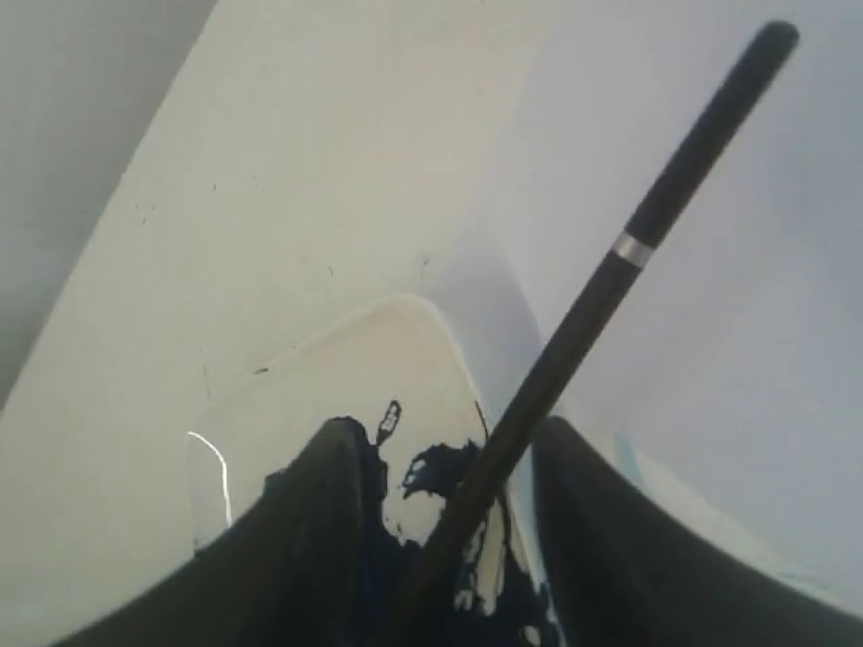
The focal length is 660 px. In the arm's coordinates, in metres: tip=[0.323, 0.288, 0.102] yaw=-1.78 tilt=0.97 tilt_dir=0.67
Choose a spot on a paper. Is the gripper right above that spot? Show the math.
Paper: at (755, 337)
Where the gripper would land: (696, 467)
Error right in the picture ≈ 0.018 m
Error up in the picture ≈ 0.035 m
Picture right, in the arm's axes = (cos(yaw), sin(yaw)) = (cos(-1.78), sin(-1.78)) = (-0.208, -0.978)
Picture up, in the arm's axes = (-sin(yaw), cos(yaw)) = (0.978, -0.208)
Move = error right * picture right + error up * picture up = 0.018 * (-0.208, -0.978) + 0.035 * (0.978, -0.208) = (0.030, -0.025) m
Target = tip + move = (0.323, 0.288) + (0.030, -0.025) = (0.353, 0.263) m
Length of the move = sqrt(0.030^2 + (-0.025)^2) = 0.039 m
Lined up (within 0.02 m)? 0.039 >= 0.02, so no
